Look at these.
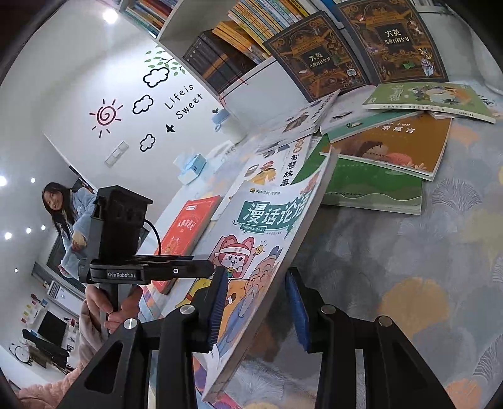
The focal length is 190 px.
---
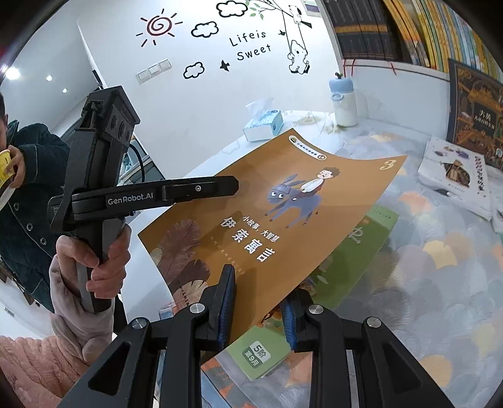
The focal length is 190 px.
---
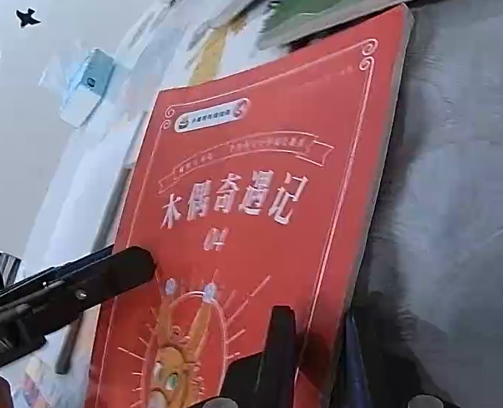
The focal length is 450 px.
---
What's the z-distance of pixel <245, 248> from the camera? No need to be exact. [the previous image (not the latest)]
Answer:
6 inches or so.
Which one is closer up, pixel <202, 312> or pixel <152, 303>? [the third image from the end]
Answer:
Pixel <202, 312> is closer to the camera.
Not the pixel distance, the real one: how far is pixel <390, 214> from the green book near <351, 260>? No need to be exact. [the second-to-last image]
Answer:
Somewhere around 3 inches.
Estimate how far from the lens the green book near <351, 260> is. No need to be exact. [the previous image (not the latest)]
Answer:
I'd say 7 inches.
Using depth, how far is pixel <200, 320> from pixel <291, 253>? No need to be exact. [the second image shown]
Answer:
It comes to 3 inches.
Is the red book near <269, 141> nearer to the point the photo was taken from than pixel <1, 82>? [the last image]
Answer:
Yes
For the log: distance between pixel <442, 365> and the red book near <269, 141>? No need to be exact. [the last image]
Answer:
Just about 4 inches.
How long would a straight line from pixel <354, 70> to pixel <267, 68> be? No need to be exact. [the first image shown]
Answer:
It comes to 10 inches.
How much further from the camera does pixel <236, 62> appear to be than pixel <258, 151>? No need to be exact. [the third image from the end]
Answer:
by 3 inches
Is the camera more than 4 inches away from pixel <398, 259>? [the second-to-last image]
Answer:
Yes
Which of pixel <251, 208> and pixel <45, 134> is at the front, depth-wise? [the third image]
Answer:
The nearer one is pixel <251, 208>.
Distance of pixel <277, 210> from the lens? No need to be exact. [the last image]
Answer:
Looks like 6 inches.
